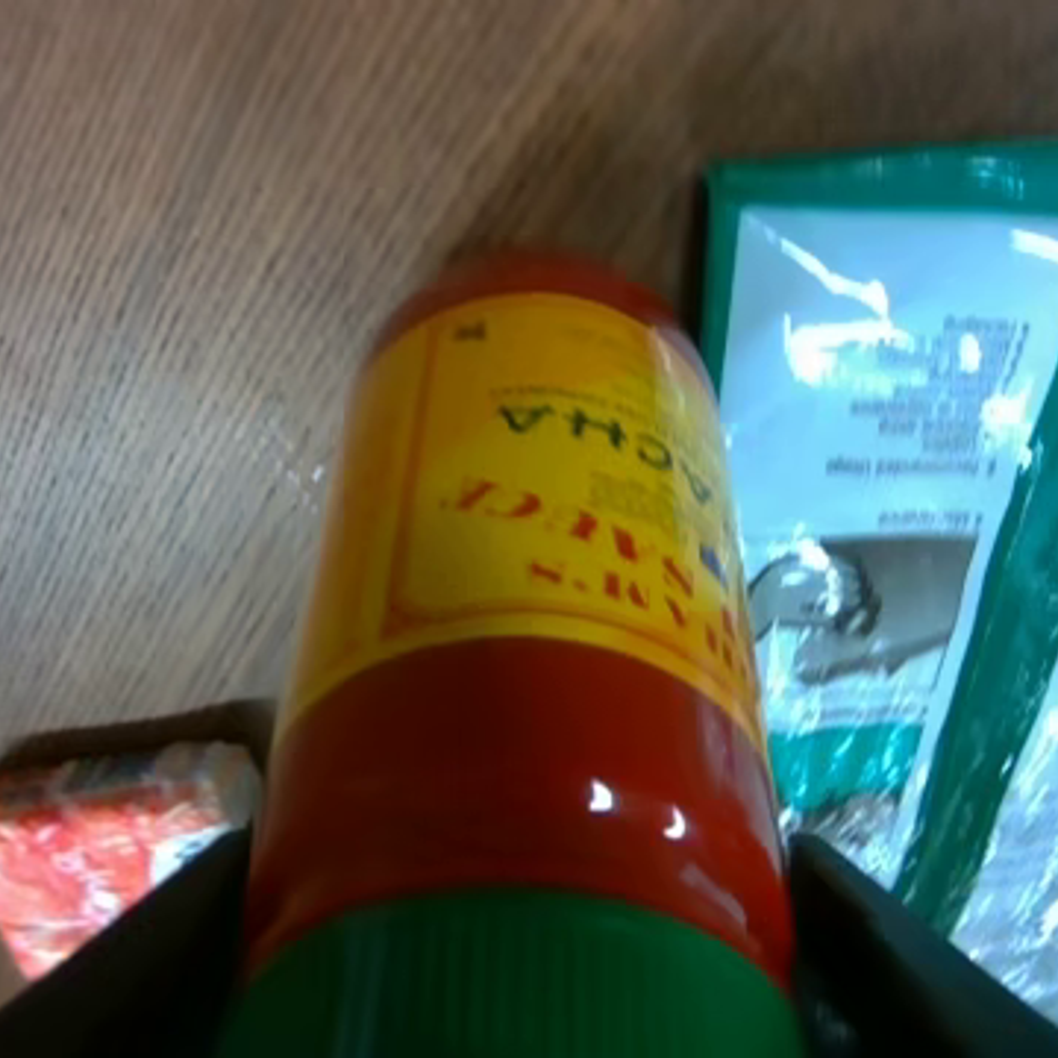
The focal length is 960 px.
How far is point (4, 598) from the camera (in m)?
0.22
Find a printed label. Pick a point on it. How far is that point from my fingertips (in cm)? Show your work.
Where the fingertips would meet: at (520, 877), depth ≈ 9.5 cm
Printed label: at (527, 509), depth ≈ 9.8 cm
Forward = object depth - fingertip depth = 9.8 - 9.5 = 0.3 cm
Right of the fingertips ≈ 0.1 cm
Down from the fingertips ≈ -3.7 cm
Distance = √(forward² + right² + down²) = √(0.3² + 0.1² + (-3.7)²) = 3.7 cm
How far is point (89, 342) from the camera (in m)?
0.19
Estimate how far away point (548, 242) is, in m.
0.18
